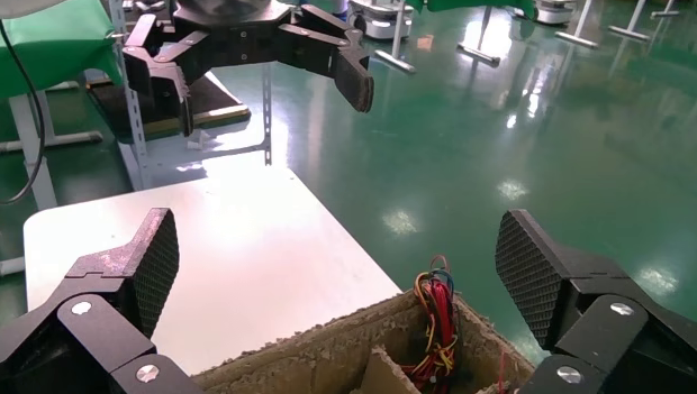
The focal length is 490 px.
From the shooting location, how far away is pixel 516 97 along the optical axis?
138.93 inches

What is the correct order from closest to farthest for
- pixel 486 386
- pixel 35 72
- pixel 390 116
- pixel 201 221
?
1. pixel 486 386
2. pixel 201 221
3. pixel 35 72
4. pixel 390 116

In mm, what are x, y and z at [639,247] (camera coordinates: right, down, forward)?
(1241, 217, 2214)

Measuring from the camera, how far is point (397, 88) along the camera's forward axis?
358.3cm

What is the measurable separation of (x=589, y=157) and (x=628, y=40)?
264.4 cm

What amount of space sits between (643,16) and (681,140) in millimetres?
3225

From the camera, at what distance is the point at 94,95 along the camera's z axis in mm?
1945

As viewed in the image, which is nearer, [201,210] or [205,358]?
[205,358]

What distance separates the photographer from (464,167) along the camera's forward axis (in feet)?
8.808

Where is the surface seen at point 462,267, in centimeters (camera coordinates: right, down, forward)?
(45.4, 28.5, 202.6)

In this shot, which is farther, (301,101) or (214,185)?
(301,101)

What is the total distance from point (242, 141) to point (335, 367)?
1.512 meters

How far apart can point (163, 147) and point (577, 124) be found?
257.1 cm

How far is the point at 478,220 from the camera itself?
2.307 meters

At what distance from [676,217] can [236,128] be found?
2064 mm

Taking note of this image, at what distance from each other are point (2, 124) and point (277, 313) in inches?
100.96

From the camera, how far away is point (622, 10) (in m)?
5.749

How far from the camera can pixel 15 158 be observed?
7.355ft

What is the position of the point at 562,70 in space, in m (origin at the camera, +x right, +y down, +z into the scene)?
(1.674, -1.002, 4.002)

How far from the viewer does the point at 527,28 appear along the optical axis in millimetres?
4996

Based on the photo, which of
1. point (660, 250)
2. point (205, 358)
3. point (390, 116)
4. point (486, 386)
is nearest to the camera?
point (486, 386)

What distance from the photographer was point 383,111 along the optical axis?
3236 mm

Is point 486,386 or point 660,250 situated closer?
point 486,386
